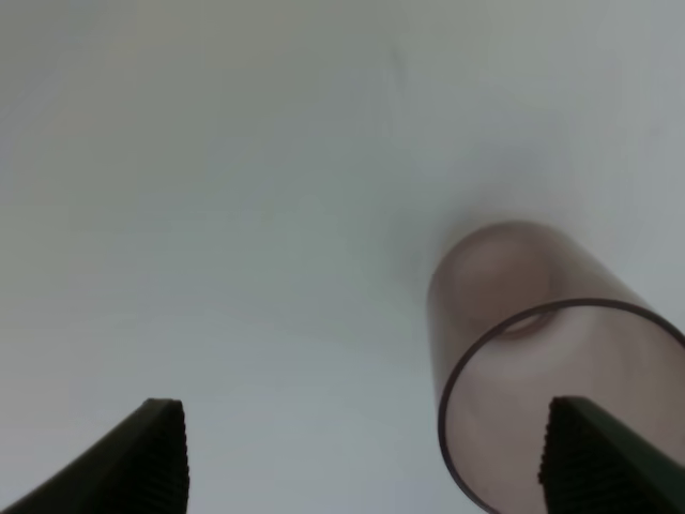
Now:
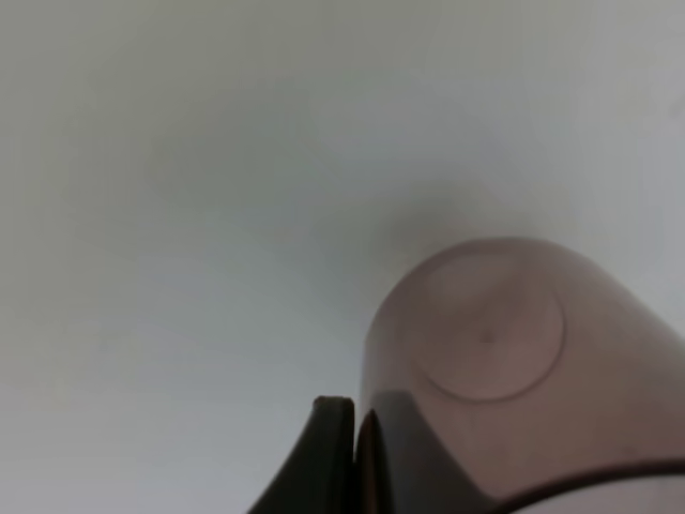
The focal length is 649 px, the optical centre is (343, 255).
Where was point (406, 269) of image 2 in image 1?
[443, 253]
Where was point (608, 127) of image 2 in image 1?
[584, 148]
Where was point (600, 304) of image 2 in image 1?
[587, 275]
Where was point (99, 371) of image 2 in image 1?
[228, 331]
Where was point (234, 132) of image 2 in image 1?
[321, 162]
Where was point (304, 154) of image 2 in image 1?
[369, 175]
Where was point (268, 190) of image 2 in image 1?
[344, 201]
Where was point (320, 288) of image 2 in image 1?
[382, 269]
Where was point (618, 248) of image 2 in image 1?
[598, 234]
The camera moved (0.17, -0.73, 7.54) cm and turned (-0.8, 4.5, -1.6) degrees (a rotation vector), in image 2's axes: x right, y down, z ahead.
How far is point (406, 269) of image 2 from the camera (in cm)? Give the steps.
Match in image 1: (443, 253)
Lens distortion: small
With the camera's turn undone = (443, 253) rotated by (0.8, -4.5, 1.6) degrees = (391, 246)
Parallax in y = 246 − 269 = -23 px
Pixels from centre = 246 − 255 = -9 px
Depth = (focal length × move down − pixels from centre × move ahead) / parallax = (649 × (-0.73) − (-9) × 7.54) / (-23) = (-473.77 − (-67.86)) / (-23) = -405.91 / (-23) = 17.6 cm
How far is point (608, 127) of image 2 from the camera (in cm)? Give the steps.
Match in image 1: (584, 148)
Lens distortion: small
With the camera's turn undone = (584, 148) rotated by (0.8, -4.5, 1.6) degrees = (531, 147)
Parallax in x = 531 − 608 = -77 px
Pixels from centre = 531 − 343 = 188 px
Depth = (focal length × move right − pixels from centre × move ahead) / parallax = (649 × 0.17 − 188 × 7.54) / (-77) = (110.33 − 1417.52) / (-77) = -1307.19 / (-77) = 17.0 cm
